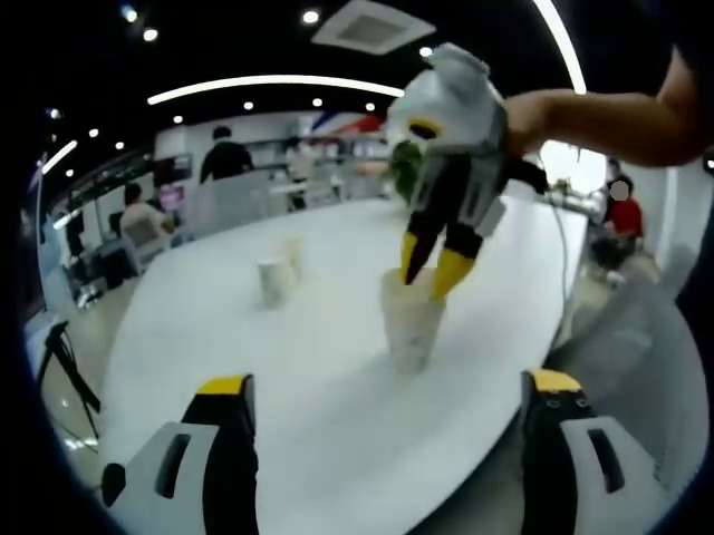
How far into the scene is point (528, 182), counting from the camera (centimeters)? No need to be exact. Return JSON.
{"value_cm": 15}
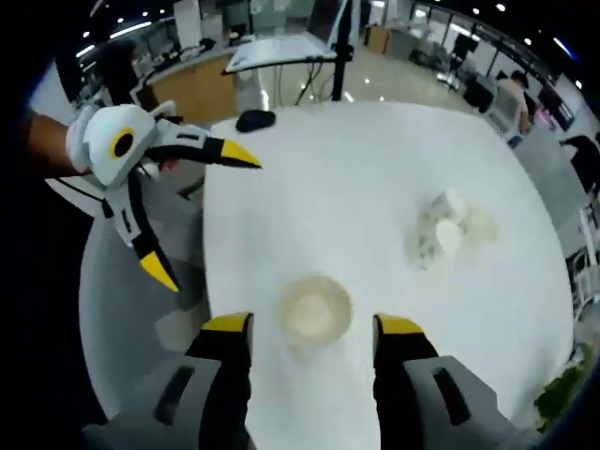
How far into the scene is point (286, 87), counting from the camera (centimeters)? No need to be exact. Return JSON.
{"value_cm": 190}
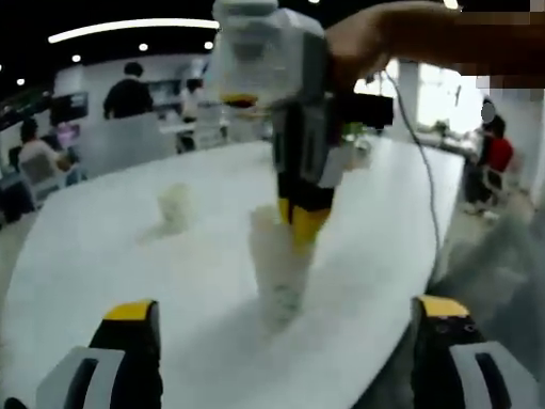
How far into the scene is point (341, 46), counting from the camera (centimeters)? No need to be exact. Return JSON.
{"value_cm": 13}
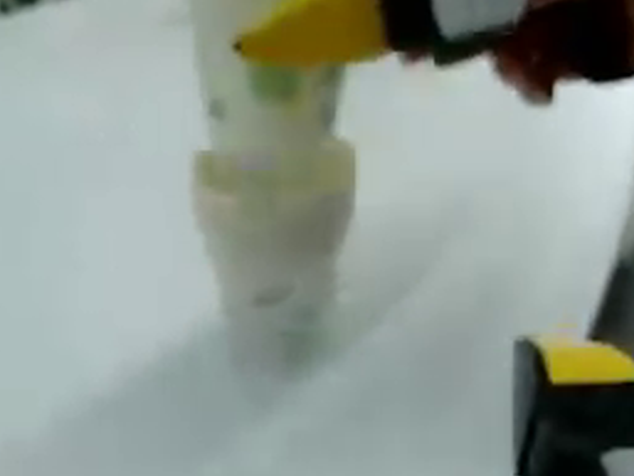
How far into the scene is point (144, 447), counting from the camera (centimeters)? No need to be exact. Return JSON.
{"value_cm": 23}
